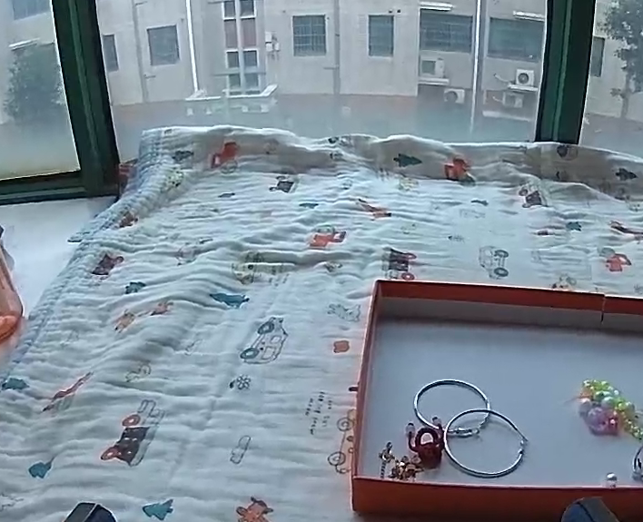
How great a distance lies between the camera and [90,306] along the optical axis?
45.7 centimetres

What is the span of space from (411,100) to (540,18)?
195 millimetres

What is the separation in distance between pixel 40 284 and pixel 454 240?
0.426m

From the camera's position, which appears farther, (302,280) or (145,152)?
(145,152)

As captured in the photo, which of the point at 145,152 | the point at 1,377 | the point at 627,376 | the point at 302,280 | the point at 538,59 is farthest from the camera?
the point at 145,152

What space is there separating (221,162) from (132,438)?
1.348 ft

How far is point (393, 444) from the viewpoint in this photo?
31.7 centimetres

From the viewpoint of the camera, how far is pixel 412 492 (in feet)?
0.850

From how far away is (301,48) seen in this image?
659 millimetres

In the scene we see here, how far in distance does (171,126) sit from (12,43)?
28.0 centimetres

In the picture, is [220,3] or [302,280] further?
[220,3]

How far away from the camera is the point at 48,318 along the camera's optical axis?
1.468 feet

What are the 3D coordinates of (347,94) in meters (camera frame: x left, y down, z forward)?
(-0.031, -0.210, 0.682)

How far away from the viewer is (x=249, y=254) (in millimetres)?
515

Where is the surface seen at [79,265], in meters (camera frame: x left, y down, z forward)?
(0.234, -0.001, 0.508)

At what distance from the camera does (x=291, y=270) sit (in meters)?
0.498

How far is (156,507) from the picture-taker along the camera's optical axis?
0.281m

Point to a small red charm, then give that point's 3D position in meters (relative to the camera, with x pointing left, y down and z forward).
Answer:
(427, 446), at (-0.061, 0.105, 0.303)

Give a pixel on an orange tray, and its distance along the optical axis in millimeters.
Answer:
(526,499), 252 millimeters
